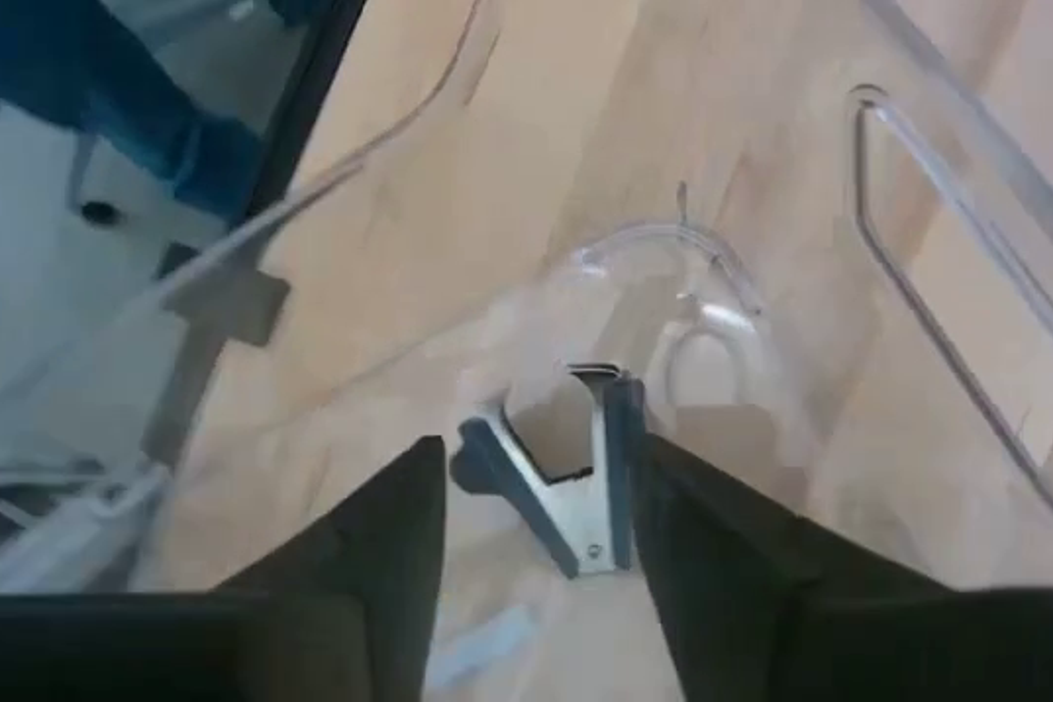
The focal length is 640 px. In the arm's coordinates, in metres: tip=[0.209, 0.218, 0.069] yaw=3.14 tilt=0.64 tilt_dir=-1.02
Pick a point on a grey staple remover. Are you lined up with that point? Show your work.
Grey staple remover: pixel (561, 493)
Where the gripper would land, going straight down: (605, 462)
Gap right in the image ≈ -0.012 m
Gap up in the image ≈ -0.008 m
Image right, in the arm's axes = (cos(yaw), sin(yaw)) = (cos(3.14), sin(3.14)) = (-1.000, 0.002)
Image up, in the arm's axes = (-sin(yaw), cos(yaw)) = (-0.002, -1.000)
Move = gap right * image right + gap up * image up = -0.012 * (-1.000, 0.002) + (-0.008) * (-0.002, -1.000) = (0.012, 0.008) m
Target = tip + move = (0.209, 0.218) + (0.012, 0.008) = (0.221, 0.226) m
Distance to move = sqrt(0.012^2 + 0.008^2) = 0.014 m
Lined up (within 0.02 m)? 0.014 < 0.02, so yes
